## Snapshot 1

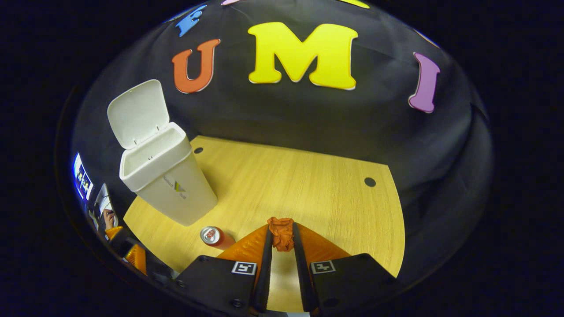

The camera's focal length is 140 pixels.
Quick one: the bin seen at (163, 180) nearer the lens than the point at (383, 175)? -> yes
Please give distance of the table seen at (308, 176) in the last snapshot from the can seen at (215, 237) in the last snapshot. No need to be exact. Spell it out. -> forty centimetres
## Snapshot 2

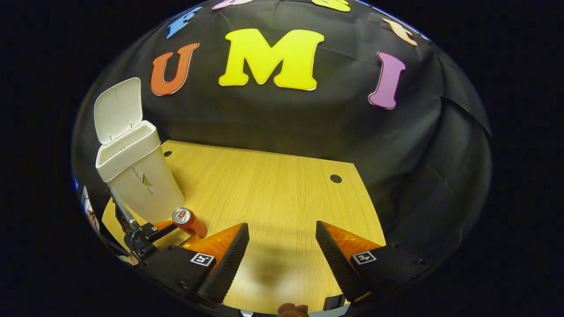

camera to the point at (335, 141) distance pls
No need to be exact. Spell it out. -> fifty-seven centimetres
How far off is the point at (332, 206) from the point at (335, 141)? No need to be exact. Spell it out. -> thirty centimetres
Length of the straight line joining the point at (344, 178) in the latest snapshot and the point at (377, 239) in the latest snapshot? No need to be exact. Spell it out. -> thirty-three centimetres
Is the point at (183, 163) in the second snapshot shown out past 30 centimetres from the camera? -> yes
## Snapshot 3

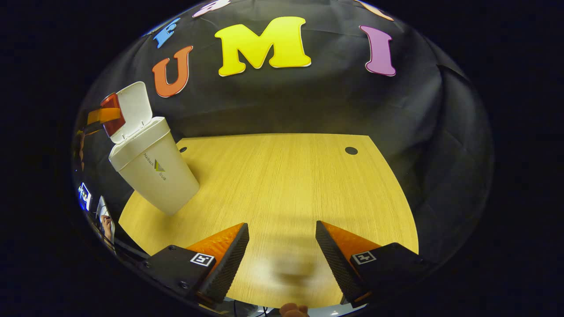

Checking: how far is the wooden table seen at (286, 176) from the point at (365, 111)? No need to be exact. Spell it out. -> forty-five centimetres
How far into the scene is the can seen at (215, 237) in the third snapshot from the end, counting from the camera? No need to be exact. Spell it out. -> twenty-three centimetres
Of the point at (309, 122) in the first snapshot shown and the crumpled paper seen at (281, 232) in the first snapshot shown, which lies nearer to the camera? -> the crumpled paper seen at (281, 232) in the first snapshot shown
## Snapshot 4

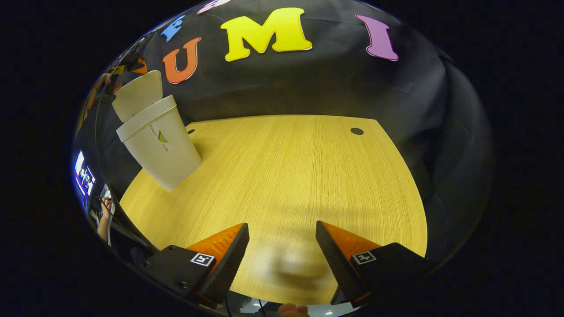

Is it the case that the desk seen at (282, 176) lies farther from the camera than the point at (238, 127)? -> no
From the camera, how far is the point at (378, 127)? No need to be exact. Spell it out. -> forty-eight centimetres
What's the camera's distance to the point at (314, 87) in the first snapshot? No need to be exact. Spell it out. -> thirty-nine centimetres
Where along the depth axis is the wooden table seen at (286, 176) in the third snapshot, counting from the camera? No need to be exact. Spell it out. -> forty-four centimetres
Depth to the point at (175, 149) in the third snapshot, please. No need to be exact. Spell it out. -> thirty centimetres
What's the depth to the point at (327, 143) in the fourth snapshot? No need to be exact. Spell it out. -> forty-three centimetres
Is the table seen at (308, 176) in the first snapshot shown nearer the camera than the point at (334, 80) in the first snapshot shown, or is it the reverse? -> the point at (334, 80) in the first snapshot shown
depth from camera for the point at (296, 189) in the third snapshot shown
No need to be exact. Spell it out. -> thirty-nine centimetres
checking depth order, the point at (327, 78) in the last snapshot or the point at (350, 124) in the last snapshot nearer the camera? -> the point at (327, 78) in the last snapshot
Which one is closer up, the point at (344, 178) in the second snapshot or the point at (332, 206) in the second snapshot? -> the point at (332, 206) in the second snapshot
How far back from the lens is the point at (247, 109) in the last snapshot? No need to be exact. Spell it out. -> sixty-two centimetres
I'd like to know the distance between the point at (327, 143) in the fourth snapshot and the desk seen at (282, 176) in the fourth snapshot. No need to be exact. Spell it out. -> twenty centimetres
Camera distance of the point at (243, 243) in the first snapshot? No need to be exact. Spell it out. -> ten centimetres
